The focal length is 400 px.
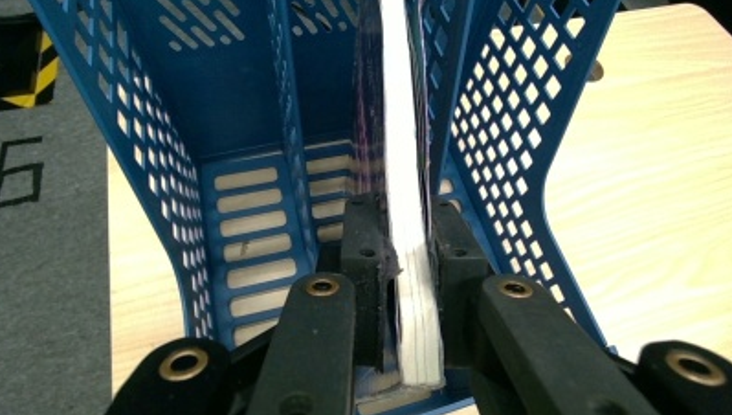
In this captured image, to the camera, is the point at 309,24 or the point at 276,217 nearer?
the point at 309,24

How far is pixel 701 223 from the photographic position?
0.41 m

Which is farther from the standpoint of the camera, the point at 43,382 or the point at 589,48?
the point at 43,382

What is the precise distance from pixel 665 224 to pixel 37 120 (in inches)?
56.27

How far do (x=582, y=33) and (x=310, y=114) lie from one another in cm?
22.2

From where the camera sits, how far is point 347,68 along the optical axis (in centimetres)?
32.6

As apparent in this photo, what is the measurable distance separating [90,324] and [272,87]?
0.84m

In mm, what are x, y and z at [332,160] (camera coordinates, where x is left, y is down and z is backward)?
(33, -47, -399)

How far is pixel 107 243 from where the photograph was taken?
37.67 inches

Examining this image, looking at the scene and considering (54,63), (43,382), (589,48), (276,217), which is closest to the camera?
(589,48)

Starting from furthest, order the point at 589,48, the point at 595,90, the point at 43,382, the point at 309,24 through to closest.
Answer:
the point at 43,382, the point at 595,90, the point at 309,24, the point at 589,48

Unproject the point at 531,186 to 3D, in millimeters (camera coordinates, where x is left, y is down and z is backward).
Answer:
(-122, -16, -295)

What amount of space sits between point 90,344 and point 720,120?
1.16m

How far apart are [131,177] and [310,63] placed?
0.17 m

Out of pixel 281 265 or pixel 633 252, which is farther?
pixel 633 252

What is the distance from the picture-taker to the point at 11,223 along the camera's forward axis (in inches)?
37.73

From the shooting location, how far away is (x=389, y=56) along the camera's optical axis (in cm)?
9.9

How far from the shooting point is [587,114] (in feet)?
1.52

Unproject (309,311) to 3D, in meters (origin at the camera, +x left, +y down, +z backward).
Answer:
(0.009, 0.017, -0.066)

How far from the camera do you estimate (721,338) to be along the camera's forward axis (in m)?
0.35

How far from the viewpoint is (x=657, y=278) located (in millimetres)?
374

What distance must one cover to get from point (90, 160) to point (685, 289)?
49.46 inches

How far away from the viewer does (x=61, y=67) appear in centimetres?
118.3
